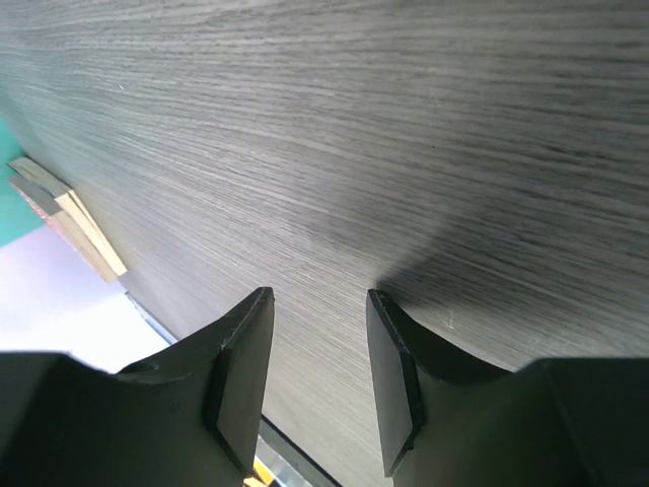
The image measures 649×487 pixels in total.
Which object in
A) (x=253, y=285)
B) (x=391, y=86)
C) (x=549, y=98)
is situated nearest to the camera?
(x=549, y=98)

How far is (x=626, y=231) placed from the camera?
7.6 cm

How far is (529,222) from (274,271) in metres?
0.14

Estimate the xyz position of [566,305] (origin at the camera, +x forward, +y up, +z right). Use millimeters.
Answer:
(95, -15, 58)

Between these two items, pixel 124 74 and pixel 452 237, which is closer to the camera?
pixel 452 237

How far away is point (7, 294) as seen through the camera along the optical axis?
66.9 cm

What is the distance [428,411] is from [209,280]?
26.4 centimetres

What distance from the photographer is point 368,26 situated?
87 mm

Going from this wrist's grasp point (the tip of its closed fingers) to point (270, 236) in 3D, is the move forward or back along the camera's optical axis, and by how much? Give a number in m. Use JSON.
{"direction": "forward", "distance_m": 0.036}

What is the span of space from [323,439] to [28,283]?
2.023ft

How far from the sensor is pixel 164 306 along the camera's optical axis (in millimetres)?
559

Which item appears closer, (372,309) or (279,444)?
(372,309)

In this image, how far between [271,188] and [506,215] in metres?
0.09

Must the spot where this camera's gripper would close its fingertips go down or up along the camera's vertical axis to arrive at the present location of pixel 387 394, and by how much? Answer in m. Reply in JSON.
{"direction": "down", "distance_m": 0.020}

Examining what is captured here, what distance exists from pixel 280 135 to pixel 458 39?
70 millimetres

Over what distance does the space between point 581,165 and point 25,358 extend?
0.09 metres

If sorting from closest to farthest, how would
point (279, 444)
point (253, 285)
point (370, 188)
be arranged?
point (370, 188)
point (253, 285)
point (279, 444)

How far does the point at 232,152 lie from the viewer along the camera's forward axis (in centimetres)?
16.2

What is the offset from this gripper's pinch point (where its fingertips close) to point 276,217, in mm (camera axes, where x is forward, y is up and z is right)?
(21, 29, -18)

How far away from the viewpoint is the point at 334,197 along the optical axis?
0.13m

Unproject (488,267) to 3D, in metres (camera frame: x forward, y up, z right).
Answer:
(0.105, -0.006, 0.043)

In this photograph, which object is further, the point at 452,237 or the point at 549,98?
the point at 452,237

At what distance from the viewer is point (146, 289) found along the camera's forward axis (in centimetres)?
58.3

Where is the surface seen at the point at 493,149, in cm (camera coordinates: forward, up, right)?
(8.4, 2.0, 3.6)

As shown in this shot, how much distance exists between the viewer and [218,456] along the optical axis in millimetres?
78

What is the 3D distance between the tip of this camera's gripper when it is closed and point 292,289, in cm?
5.8

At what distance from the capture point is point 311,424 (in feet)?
1.21
